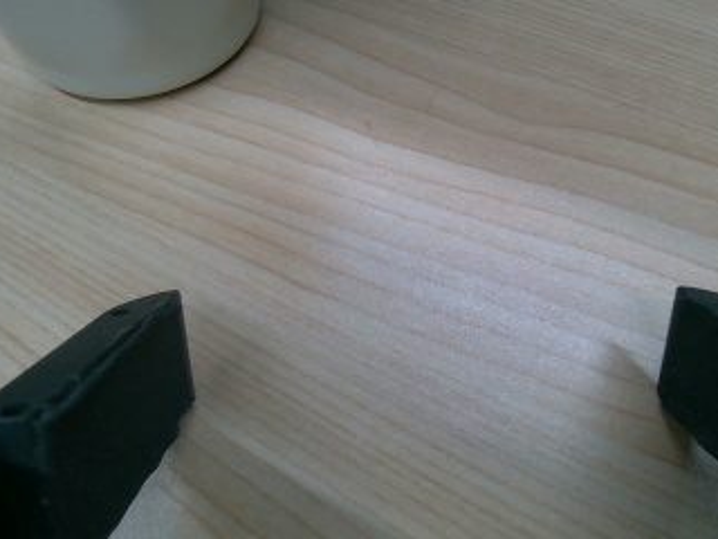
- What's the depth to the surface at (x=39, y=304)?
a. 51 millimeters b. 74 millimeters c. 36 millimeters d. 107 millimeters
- d. 107 millimeters
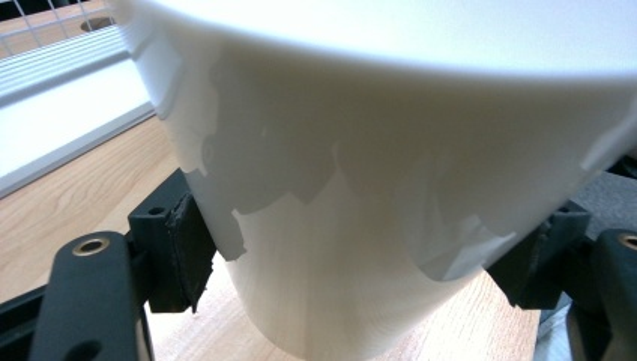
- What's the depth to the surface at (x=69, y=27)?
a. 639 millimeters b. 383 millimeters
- b. 383 millimeters
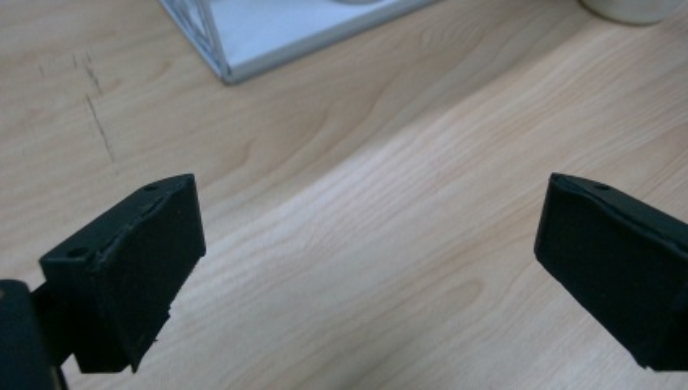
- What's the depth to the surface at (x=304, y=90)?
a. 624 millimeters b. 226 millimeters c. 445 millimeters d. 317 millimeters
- b. 226 millimeters
